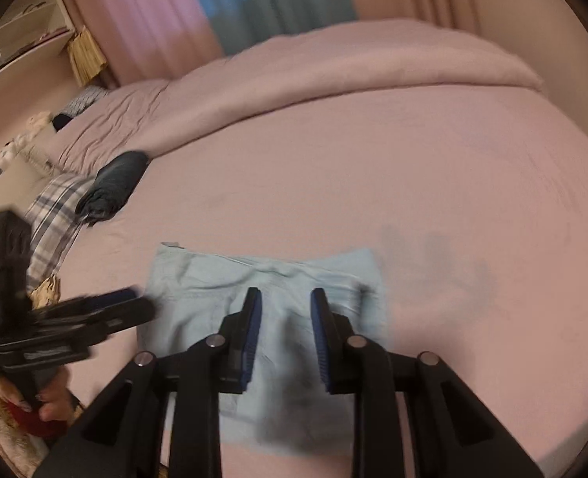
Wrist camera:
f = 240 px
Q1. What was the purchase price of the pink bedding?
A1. The photo cannot show this.

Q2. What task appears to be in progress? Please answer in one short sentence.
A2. A gripper appears to be handling or folding a light blue piece of fabric on a bed.

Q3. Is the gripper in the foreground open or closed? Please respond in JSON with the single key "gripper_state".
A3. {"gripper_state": "open"}

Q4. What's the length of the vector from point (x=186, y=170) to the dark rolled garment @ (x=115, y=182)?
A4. Close to 0.228 meters.

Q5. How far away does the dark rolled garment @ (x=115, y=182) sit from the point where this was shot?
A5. Close to 0.482 meters.

